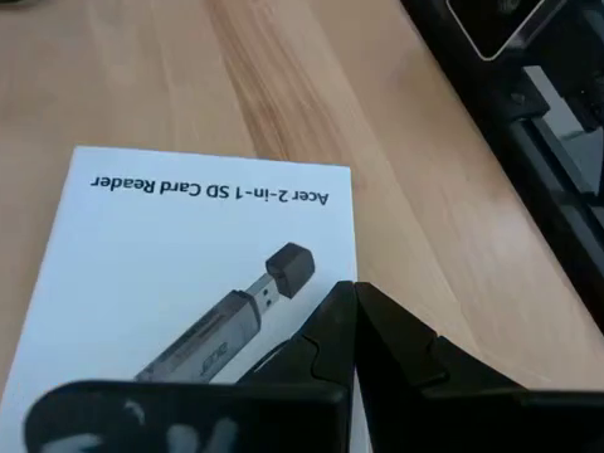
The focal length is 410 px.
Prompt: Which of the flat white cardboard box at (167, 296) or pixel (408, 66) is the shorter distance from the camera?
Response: the flat white cardboard box at (167, 296)

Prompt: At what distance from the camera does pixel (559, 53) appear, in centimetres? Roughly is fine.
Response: approx. 15 centimetres

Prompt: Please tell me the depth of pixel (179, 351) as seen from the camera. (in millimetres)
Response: approx. 102 millimetres

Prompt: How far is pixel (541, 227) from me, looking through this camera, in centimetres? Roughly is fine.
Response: approx. 16 centimetres

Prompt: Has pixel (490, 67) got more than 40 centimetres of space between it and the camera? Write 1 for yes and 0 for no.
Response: 0

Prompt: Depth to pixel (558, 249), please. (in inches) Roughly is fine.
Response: approx. 6 inches

